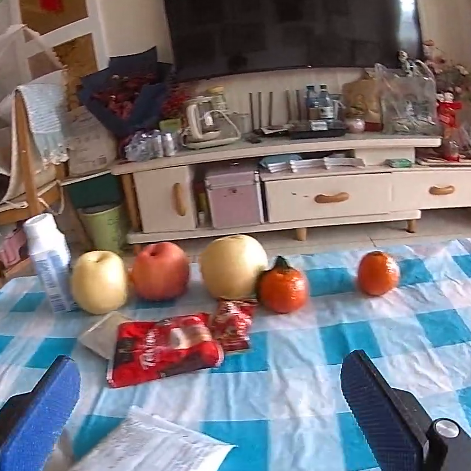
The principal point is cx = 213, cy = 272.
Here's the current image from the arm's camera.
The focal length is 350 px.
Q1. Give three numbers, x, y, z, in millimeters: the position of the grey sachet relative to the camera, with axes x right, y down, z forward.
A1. (-124, 84, 377)

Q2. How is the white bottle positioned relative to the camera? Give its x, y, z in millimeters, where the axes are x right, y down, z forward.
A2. (-206, -1, 412)

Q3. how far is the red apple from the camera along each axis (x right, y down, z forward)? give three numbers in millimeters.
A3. (-57, 9, 414)

